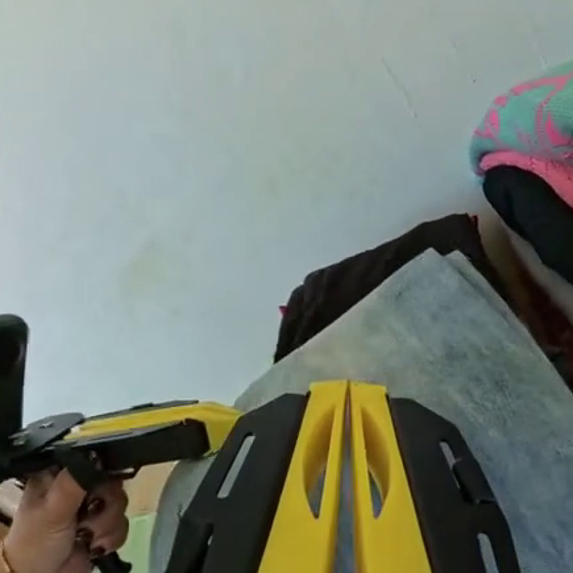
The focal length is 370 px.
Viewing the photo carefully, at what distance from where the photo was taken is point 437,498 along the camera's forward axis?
64 mm

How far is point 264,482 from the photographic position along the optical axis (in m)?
0.074

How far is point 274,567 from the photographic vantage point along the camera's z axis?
55 mm

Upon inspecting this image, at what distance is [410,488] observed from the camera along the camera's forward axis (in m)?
0.069

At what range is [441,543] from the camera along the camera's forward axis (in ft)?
0.179

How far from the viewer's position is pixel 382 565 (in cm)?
5.3
